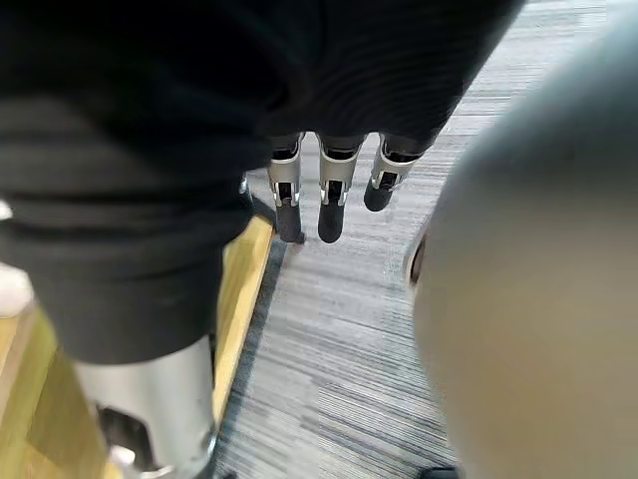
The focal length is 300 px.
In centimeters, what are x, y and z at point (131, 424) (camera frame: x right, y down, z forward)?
(-3.6, 3.4, 6.1)

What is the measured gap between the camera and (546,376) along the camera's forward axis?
89 millimetres

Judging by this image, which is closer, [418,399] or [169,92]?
[169,92]

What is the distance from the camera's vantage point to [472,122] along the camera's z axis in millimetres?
620

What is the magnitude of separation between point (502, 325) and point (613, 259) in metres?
0.035

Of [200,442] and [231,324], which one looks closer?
[200,442]

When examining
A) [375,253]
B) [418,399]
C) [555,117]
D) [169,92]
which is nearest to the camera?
[169,92]

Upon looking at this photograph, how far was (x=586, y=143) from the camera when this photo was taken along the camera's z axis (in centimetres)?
8.7

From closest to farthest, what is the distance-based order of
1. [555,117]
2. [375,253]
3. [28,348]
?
[555,117] < [28,348] < [375,253]

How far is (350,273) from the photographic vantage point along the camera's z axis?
644mm

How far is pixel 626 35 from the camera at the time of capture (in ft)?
0.296

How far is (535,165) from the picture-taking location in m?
0.096

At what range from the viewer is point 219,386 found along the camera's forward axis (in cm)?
58.6

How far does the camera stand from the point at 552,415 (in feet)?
0.290

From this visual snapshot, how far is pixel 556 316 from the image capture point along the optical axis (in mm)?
88

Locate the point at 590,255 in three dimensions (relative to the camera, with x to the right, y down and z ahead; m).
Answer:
(0.077, 0.001, 0.083)

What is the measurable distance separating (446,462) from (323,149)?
60.5 cm

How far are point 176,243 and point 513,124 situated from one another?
0.116m

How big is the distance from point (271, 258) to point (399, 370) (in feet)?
1.202

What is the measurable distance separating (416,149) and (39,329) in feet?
1.172

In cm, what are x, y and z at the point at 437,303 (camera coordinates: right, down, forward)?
(5.1, 2.1, 12.3)

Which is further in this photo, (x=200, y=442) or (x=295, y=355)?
(x=295, y=355)

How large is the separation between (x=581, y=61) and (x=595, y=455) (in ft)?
0.390
